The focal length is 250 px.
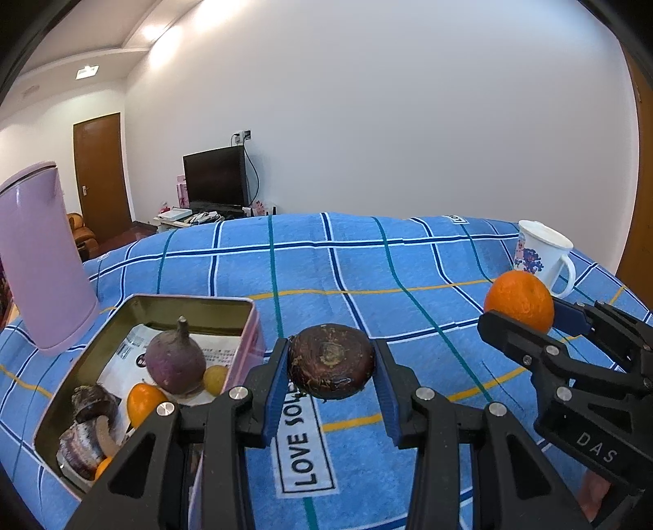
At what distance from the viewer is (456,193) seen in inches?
42.84

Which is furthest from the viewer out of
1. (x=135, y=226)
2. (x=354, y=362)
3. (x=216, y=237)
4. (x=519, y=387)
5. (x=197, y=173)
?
(x=135, y=226)

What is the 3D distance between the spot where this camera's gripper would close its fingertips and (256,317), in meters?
0.09

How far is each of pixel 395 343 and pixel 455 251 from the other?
20.8cm

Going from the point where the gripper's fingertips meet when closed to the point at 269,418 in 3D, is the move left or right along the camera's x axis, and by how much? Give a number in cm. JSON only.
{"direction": "left", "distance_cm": 1.9}

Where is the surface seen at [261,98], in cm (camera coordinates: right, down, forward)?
(-45.8, -124.3, 132.6)

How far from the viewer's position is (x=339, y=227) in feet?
1.13

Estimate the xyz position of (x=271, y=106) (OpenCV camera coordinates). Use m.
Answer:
(-0.382, -1.149, 1.329)

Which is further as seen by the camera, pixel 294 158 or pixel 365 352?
pixel 294 158

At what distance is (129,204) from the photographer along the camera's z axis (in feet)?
9.99

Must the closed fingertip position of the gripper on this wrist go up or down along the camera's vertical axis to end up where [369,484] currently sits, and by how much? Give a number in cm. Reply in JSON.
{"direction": "down", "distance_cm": 8.8}

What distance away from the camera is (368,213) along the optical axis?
1.38 meters

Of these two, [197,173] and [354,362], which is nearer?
[354,362]

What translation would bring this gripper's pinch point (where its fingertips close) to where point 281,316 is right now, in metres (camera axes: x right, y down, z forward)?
(-0.049, 0.002, 0.122)

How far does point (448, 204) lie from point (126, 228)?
4.51 m

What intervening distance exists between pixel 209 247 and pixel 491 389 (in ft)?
1.18

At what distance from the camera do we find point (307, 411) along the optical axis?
0.527 feet

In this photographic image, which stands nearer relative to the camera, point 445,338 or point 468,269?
point 445,338

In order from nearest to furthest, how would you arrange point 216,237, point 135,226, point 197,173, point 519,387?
1. point 519,387
2. point 216,237
3. point 197,173
4. point 135,226

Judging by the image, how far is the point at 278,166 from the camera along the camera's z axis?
152.2cm

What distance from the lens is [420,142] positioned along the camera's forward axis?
105.9cm

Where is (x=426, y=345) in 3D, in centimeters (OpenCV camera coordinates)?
(9.2, 6.1, 21.8)

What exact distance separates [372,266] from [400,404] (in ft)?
0.86

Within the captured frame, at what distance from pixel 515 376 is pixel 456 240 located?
23.8cm

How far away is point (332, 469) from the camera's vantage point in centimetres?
12.3

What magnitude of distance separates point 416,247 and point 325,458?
29.5cm

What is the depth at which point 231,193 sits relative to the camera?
164.0 centimetres
